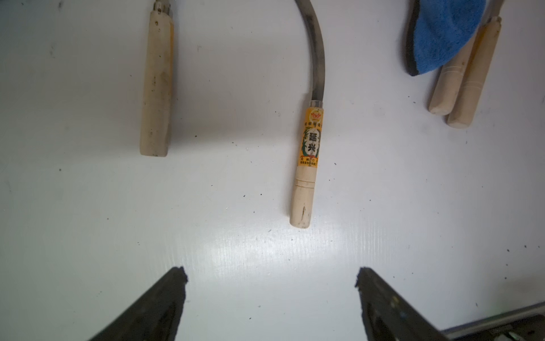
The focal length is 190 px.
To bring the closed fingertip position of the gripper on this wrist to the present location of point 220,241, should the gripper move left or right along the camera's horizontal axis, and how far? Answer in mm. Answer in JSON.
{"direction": "left", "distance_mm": 60}

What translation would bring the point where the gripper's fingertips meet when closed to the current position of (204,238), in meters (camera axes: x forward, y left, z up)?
(0.123, 0.077, -0.023)

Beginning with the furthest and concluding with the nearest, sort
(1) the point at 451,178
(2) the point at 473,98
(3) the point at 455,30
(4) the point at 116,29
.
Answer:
(1) the point at 451,178, (2) the point at 473,98, (3) the point at 455,30, (4) the point at 116,29

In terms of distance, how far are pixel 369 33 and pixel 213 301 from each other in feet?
1.162

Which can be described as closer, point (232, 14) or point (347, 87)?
point (232, 14)

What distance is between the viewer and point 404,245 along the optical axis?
10.41 inches

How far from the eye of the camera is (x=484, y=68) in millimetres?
238

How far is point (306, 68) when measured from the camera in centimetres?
22.1

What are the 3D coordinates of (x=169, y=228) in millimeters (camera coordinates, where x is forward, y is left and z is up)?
(211, 114, -61)

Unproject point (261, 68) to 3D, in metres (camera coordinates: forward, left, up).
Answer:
(0.212, 0.012, 0.105)

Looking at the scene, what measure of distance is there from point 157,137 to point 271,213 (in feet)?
0.464

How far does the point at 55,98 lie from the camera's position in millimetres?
184

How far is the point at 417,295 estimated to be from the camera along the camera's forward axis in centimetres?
27.6

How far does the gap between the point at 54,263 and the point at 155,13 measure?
0.256m

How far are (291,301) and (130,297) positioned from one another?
18.6 cm

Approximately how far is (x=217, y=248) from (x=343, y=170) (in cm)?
17.6

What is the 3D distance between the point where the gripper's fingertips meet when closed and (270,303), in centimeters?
17.9

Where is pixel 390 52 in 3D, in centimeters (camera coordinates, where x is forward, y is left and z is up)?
(23.7, -14.8, 13.7)

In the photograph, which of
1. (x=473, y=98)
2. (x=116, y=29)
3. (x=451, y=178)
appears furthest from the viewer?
(x=451, y=178)

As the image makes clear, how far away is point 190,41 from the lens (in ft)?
0.654

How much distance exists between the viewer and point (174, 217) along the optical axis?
0.690 feet

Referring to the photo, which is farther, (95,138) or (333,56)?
(333,56)

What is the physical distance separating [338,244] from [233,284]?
0.140m

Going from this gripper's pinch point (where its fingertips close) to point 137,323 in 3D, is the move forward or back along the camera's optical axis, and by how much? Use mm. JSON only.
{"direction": "back", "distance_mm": 31}

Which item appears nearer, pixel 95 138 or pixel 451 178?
pixel 95 138

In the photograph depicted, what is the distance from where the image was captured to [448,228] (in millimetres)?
275

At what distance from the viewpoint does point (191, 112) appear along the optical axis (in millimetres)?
205
